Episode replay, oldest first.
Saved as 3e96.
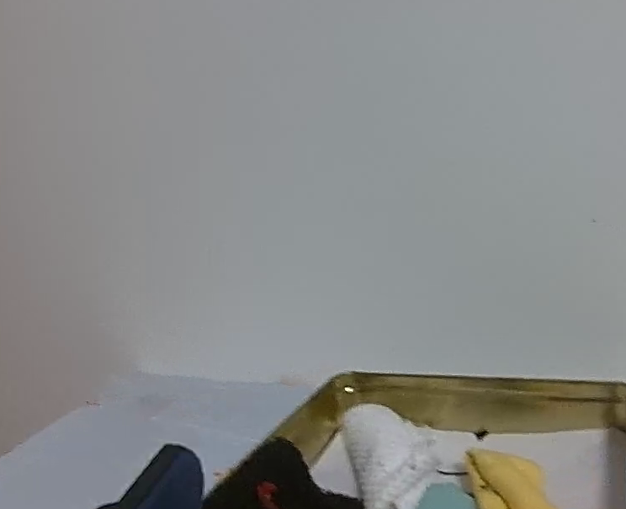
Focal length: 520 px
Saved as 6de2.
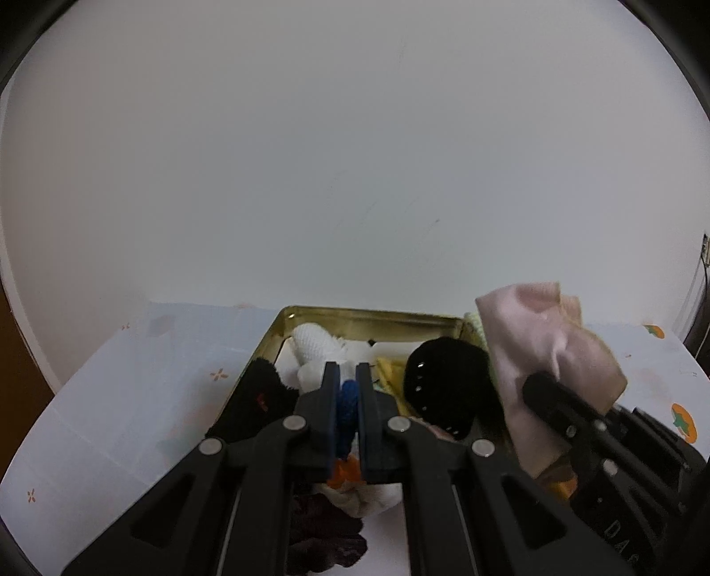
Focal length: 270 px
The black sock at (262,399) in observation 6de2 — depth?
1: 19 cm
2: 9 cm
1

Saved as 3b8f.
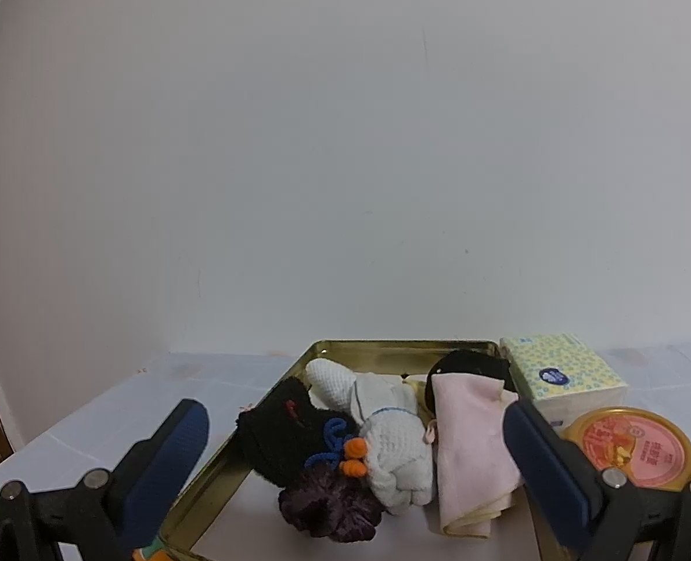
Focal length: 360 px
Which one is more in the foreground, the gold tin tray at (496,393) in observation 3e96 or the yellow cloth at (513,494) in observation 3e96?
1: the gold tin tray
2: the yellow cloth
2

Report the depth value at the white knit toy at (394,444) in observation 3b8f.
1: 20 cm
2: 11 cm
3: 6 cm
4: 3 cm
1

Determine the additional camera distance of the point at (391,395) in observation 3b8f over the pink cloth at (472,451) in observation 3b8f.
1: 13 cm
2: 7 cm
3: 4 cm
2

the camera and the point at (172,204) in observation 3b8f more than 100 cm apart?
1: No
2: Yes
1

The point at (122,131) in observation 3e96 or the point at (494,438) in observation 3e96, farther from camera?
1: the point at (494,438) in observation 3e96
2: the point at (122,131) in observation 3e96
2

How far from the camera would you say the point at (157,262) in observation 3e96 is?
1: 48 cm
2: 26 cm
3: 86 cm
1

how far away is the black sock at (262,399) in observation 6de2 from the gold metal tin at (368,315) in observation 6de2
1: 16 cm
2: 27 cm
1

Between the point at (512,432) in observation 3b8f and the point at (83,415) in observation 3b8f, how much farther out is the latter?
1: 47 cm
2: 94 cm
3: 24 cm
3

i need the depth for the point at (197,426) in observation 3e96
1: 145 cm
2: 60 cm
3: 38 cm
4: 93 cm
3

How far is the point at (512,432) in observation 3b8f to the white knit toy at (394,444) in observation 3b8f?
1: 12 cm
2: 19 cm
1

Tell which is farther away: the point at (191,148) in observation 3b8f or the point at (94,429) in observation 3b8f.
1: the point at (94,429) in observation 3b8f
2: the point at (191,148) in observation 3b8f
2

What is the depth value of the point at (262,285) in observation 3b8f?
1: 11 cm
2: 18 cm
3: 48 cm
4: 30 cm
3

